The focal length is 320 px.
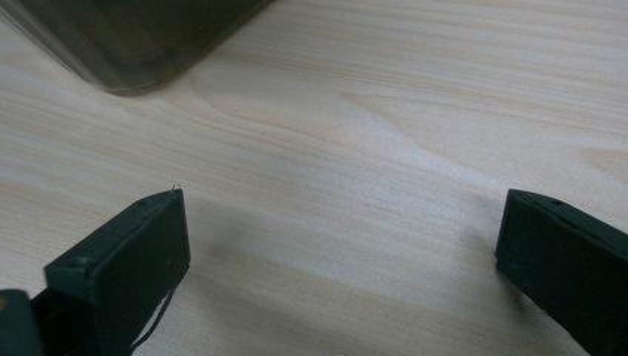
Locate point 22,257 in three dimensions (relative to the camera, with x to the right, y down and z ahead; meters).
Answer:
(-0.096, 0.026, 0.106)

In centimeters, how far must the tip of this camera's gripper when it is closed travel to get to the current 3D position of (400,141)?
3.3

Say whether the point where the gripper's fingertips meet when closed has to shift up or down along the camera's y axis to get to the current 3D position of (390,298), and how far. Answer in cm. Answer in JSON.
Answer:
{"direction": "down", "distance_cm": 2.7}

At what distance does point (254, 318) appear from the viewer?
94 millimetres

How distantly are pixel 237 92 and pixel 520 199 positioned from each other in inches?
4.20

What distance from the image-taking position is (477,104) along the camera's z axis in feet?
0.408

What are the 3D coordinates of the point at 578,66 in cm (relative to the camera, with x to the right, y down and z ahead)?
(10.8, -4.6, 13.0)

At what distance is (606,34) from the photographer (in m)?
0.136

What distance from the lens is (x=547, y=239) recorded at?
0.071 m

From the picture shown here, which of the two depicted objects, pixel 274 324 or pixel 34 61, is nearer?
pixel 274 324

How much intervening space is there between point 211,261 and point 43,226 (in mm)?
62

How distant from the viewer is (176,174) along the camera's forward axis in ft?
0.385

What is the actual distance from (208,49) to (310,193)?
8.6 cm

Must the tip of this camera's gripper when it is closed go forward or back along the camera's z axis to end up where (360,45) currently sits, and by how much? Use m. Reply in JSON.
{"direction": "forward", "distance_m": 0.029}

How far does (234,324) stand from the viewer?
0.094m

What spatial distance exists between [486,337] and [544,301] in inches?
0.89

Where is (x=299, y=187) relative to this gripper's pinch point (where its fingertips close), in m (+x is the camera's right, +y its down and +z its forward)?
(-0.013, -0.005, 0.000)

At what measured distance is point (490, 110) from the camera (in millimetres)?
123

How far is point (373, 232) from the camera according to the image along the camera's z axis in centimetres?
10.4

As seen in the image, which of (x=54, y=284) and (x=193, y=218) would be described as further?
(x=193, y=218)

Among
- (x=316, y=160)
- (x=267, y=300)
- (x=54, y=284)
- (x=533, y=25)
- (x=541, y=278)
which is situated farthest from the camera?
(x=533, y=25)

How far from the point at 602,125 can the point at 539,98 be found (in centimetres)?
2.2

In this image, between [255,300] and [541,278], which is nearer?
[541,278]

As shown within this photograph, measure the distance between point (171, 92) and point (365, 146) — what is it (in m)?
0.084

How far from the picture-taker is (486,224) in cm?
10.3

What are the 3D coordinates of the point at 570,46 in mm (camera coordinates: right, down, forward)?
(109, -56, 135)

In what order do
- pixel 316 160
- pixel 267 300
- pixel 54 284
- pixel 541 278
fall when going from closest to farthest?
pixel 54 284 → pixel 541 278 → pixel 267 300 → pixel 316 160
